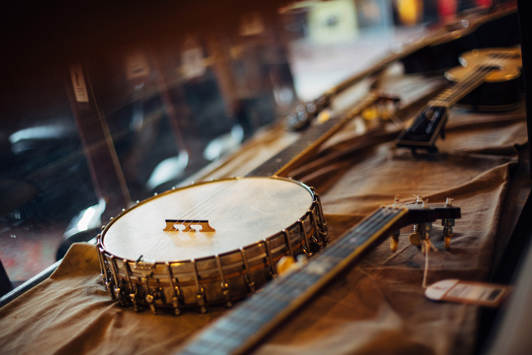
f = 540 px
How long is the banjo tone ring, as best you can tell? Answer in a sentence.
The real-world length of the banjo tone ring comes to approximately 11.0 inches.

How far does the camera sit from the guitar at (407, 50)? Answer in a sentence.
From the viewpoint of this photo, the guitar at (407, 50) is 56.3 inches away.

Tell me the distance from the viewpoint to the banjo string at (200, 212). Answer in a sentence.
As far as I can tell, the banjo string at (200, 212) is 30.4 inches from the camera.

